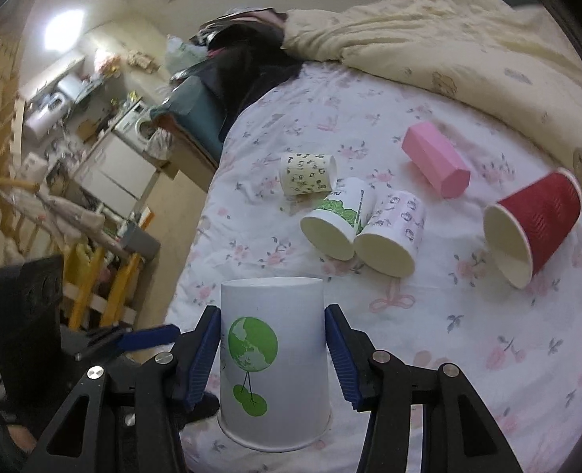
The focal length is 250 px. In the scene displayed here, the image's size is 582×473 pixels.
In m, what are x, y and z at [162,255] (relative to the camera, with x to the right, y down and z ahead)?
(-0.843, 0.117, 1.452)

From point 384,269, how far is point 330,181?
0.471 ft

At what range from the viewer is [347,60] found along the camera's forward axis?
53.6cm

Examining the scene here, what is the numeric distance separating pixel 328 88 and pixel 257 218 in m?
0.395

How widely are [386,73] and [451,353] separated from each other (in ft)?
1.773

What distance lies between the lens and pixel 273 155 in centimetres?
47.0

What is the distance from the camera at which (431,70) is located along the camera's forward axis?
314 millimetres

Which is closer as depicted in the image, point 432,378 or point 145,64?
point 432,378

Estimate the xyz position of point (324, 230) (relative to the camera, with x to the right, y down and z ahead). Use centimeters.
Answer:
(3.6, -0.7, 25.9)

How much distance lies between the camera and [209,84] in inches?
21.80

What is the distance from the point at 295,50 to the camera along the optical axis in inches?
29.89

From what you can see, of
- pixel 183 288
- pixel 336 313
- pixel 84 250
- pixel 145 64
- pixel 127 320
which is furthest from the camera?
pixel 145 64

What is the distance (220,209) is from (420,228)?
1.136ft

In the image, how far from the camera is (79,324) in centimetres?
105.4

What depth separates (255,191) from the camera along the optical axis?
44.2 centimetres

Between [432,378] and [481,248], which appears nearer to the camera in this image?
[432,378]

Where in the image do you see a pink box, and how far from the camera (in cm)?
(437,165), 24.4 cm

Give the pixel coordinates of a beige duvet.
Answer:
(461, 44)

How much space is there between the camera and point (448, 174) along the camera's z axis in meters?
0.232
